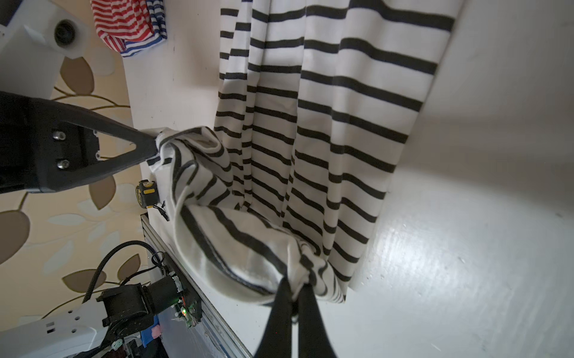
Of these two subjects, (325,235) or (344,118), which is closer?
(344,118)

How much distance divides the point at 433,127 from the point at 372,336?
0.16 meters

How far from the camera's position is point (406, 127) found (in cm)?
11.9

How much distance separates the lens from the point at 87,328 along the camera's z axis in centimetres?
34.5

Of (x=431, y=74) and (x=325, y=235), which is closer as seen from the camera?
(x=431, y=74)

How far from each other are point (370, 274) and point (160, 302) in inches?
19.43

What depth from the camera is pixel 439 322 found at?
0.430 ft

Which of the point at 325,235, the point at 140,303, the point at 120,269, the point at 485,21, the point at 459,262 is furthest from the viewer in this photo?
the point at 120,269

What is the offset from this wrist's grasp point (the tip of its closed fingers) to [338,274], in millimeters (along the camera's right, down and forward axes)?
(38, 27, 70)

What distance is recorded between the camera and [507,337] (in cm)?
11.0

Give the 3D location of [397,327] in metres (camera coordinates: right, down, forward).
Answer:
(0.078, 0.108, 0.151)

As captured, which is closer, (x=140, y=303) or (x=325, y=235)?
(x=325, y=235)

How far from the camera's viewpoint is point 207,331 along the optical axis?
42.7 cm

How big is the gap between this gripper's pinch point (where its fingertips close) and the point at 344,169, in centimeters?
7.9

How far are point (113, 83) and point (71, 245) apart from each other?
0.44m

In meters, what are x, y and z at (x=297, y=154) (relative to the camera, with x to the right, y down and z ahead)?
(0.003, -0.016, 0.165)

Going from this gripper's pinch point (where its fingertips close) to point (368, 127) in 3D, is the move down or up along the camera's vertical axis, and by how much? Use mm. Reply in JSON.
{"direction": "up", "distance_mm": 78}

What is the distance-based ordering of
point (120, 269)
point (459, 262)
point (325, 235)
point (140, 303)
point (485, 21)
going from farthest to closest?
point (120, 269)
point (140, 303)
point (325, 235)
point (459, 262)
point (485, 21)

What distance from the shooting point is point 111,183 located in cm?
59.6

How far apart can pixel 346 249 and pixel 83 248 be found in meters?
0.80

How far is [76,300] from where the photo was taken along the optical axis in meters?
0.60

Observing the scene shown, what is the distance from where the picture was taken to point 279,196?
0.20 metres

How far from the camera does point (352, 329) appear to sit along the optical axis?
179 millimetres

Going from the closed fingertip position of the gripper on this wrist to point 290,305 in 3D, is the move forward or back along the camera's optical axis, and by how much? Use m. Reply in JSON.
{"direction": "back", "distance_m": 0.021}

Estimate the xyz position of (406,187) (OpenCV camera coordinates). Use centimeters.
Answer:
(7.3, 0.8, 12.9)

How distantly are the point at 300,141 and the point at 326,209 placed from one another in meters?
0.05
